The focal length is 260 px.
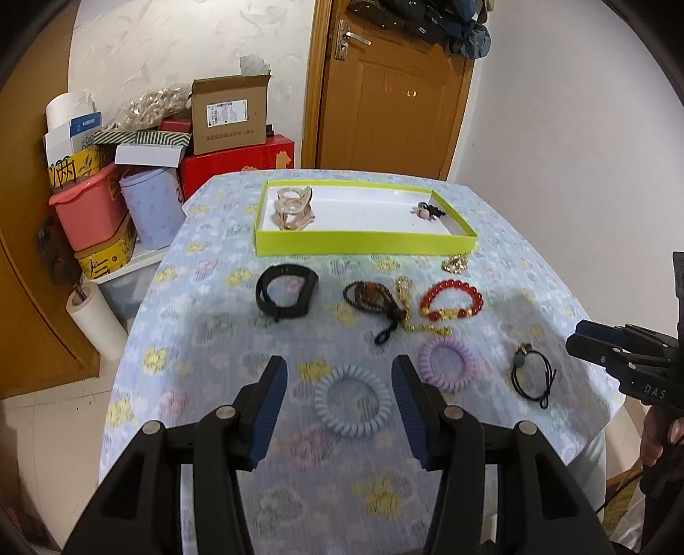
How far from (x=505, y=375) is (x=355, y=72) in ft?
3.668

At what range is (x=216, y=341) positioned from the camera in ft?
0.649

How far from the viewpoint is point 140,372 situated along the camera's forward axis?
164 millimetres

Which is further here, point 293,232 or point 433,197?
point 433,197

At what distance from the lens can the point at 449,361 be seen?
0.678 ft

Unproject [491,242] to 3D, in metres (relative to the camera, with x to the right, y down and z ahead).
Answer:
(0.251, -0.084, 0.374)

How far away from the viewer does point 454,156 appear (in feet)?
4.300

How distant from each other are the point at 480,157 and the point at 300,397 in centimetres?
157.8

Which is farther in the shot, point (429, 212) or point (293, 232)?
point (429, 212)

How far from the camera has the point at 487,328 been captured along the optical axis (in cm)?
23.8

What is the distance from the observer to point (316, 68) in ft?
2.382

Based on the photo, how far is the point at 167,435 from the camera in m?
0.064

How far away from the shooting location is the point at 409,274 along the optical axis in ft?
0.939

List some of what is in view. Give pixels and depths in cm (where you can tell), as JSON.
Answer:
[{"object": "lime-edged tray", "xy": [364, 246], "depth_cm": 29.6}, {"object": "pale blue spiral hair tie", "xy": [353, 400]}]

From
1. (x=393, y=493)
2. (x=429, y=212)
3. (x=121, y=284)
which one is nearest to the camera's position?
(x=393, y=493)

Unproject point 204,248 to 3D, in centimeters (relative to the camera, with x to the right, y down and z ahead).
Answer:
(-16.1, -5.4, 28.5)

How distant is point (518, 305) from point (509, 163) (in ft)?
4.026

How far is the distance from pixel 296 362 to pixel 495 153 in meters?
1.507
